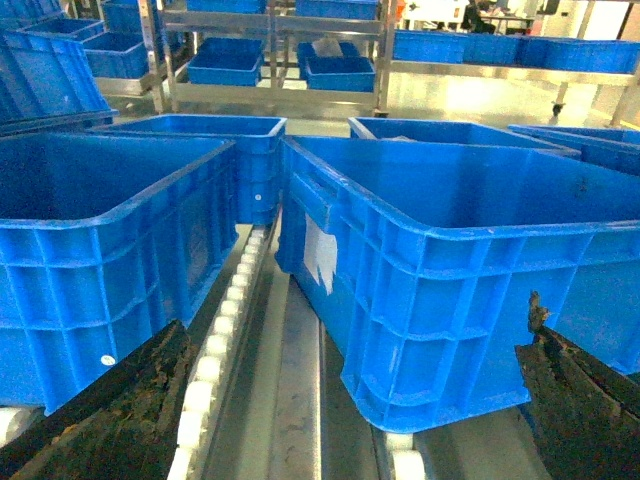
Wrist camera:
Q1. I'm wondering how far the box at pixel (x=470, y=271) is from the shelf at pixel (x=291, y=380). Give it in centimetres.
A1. 18.2 cm

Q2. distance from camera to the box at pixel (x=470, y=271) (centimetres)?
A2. 24.4 cm

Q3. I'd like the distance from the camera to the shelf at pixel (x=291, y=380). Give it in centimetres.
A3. 34.3 cm

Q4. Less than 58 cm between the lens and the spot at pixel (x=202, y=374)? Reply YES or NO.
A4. YES

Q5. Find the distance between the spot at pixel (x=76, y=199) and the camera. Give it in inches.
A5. 25.9 in

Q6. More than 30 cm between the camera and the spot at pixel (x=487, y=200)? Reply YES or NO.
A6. YES

